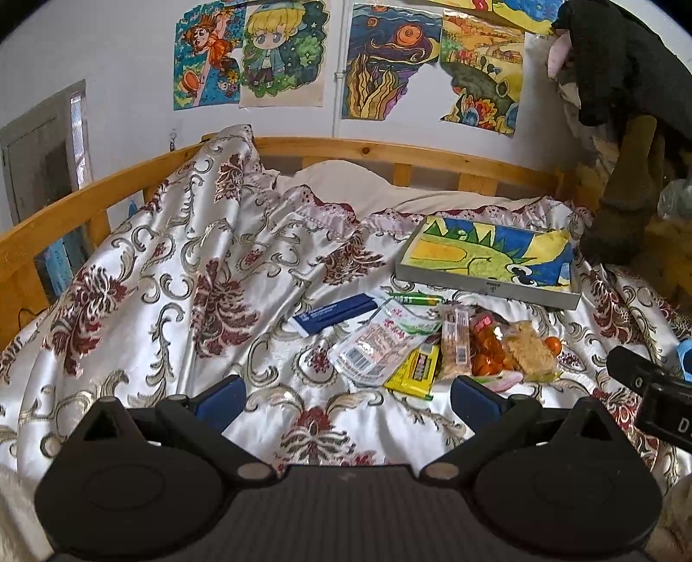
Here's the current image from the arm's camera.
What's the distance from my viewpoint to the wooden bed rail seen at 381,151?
811 millimetres
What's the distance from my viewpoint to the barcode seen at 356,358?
406 millimetres
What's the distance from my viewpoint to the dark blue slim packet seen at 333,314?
465 millimetres
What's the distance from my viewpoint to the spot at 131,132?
836 millimetres
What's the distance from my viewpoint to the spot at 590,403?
76 millimetres
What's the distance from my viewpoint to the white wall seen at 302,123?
831 millimetres
